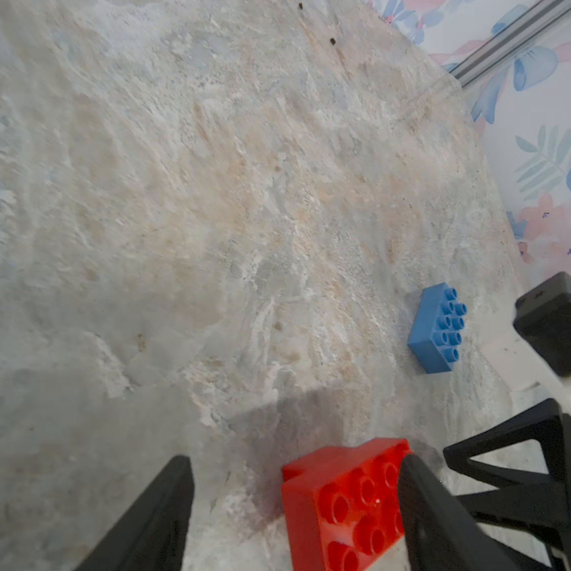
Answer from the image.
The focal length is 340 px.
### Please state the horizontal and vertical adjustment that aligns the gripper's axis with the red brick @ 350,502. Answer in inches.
You'd move 0.8 inches right and 1.6 inches down.

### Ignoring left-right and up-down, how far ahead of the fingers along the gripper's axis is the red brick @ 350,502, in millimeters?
Roughly 15 millimeters ahead of the tips.

